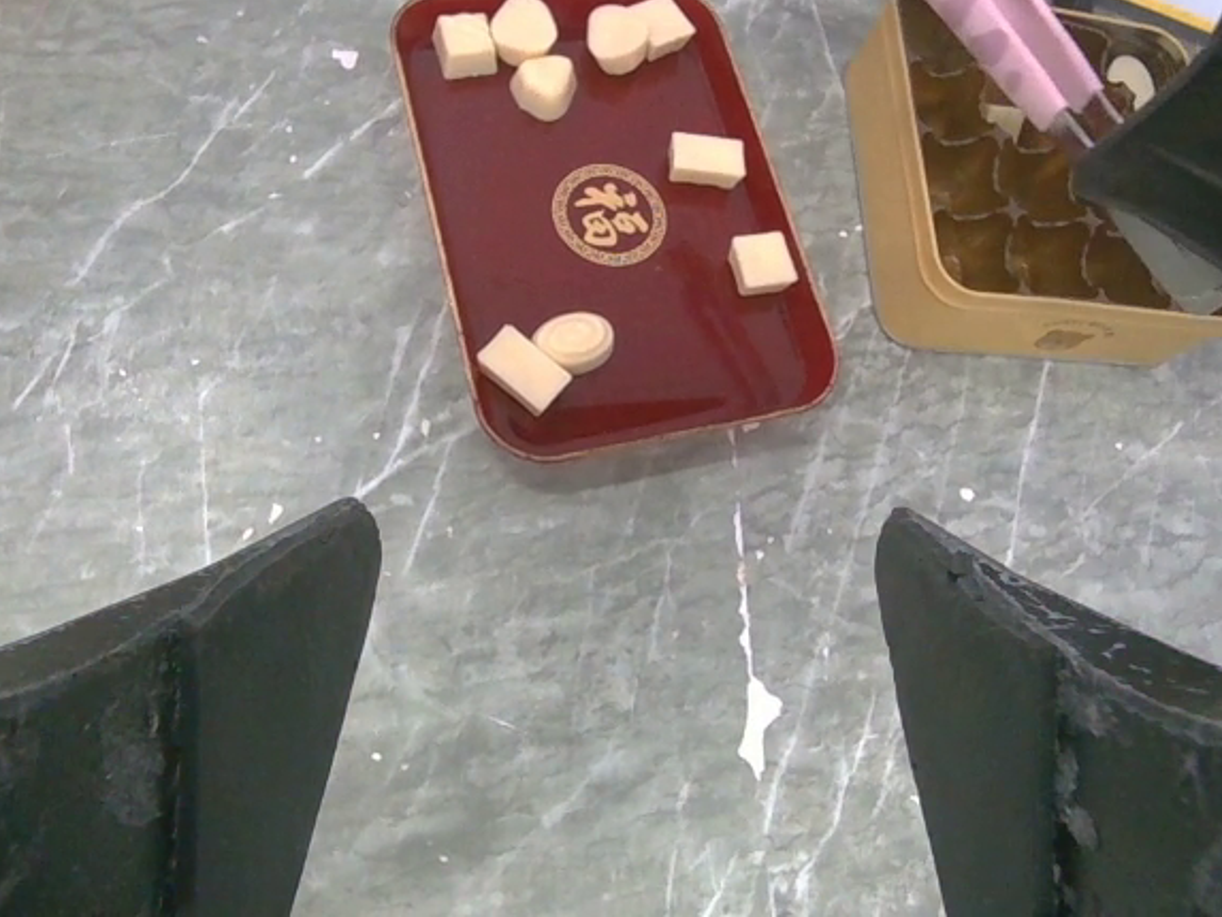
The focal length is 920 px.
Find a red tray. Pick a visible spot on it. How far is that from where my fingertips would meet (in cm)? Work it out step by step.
Where the fingertips would meet: at (622, 519), depth ≈ 14.9 cm
Red tray: at (721, 361), depth ≈ 43.1 cm
Forward = object depth − fingertip depth = 43.1 − 14.9 = 28.2 cm
Right of the fingertips ≈ 3.5 cm
Down from the fingertips ≈ -4.1 cm
Total distance = √(forward² + right² + down²) = √(28.2² + 3.5² + (-4.1)²) = 28.7 cm
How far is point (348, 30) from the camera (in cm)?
44.3
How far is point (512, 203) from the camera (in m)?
0.431
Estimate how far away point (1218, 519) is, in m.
0.475
